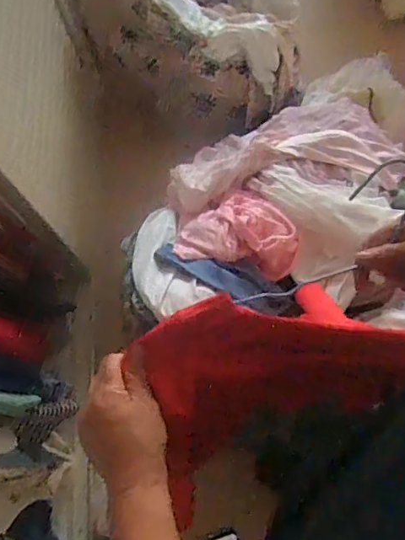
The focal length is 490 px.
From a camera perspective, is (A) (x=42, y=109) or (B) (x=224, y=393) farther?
(A) (x=42, y=109)

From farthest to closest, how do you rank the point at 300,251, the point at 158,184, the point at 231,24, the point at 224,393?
the point at 158,184 > the point at 231,24 > the point at 300,251 > the point at 224,393

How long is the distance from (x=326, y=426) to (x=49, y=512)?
3.137 ft

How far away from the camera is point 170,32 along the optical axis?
1292mm

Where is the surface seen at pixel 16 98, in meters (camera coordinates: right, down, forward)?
(-0.543, -0.512, 1.488)

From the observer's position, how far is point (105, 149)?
162.5 cm

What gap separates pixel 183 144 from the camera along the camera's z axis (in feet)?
5.20

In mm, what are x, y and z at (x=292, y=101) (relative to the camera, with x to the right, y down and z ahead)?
(279, -516, 1474)

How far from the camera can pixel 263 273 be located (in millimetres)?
903

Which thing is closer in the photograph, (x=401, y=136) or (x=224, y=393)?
(x=224, y=393)

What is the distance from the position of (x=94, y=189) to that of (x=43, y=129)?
0.26 m

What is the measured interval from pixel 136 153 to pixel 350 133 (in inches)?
31.15

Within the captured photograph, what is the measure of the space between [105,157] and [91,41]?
0.36 metres

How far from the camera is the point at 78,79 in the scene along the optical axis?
4.850 feet

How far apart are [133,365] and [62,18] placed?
4.134ft

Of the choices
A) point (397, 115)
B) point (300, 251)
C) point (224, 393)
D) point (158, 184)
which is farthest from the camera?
point (158, 184)

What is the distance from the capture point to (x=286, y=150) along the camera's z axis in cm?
104.0

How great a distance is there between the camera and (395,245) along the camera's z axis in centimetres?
43.4

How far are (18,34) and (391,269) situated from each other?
51.51 inches

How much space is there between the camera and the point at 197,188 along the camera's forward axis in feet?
3.44

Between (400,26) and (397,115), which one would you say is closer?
(397,115)

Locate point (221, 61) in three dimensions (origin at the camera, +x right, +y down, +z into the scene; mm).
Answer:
(56, -564, 1320)

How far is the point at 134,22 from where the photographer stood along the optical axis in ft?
4.31
